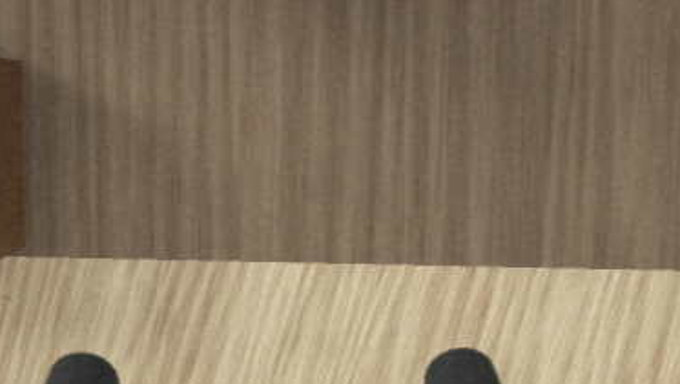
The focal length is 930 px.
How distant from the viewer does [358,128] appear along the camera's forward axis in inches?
8.70

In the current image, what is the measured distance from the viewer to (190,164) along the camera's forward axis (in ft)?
0.725

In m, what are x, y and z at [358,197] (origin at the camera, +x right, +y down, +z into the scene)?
(0.004, 0.001, 0.223)

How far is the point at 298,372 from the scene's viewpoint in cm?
22.7

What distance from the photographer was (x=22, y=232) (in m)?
0.220

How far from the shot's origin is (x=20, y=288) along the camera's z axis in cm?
22.4

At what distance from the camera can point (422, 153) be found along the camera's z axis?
222 mm

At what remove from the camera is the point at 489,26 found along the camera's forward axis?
219mm

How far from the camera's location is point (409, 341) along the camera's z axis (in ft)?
0.744

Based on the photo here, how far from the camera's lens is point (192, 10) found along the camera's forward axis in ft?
0.714
